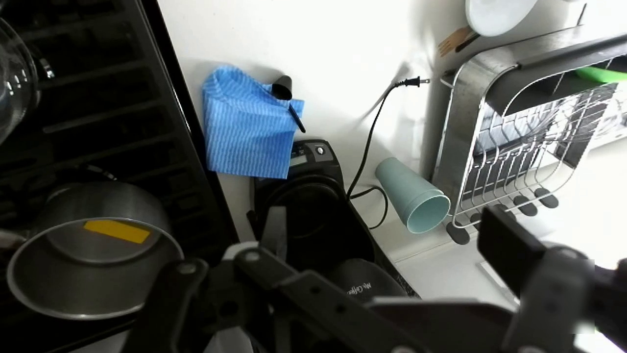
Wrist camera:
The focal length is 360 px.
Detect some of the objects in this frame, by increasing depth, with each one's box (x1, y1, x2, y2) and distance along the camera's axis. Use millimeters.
1. black stove: [0, 0, 237, 352]; 442 mm
2. yellow rectangular block: [83, 220, 150, 244]; 541 mm
3. blue striped cloth: [202, 66, 304, 178]; 552 mm
4. metal pot: [0, 181, 183, 320]; 553 mm
5. green utensil: [576, 67, 627, 83]; 572 mm
6. wooden fork: [438, 25, 476, 57]; 610 mm
7. black coffee maker: [248, 140, 417, 301]; 658 mm
8. light blue cup: [375, 157, 450, 234]; 664 mm
9. metal dish rack: [433, 26, 627, 244]; 737 mm

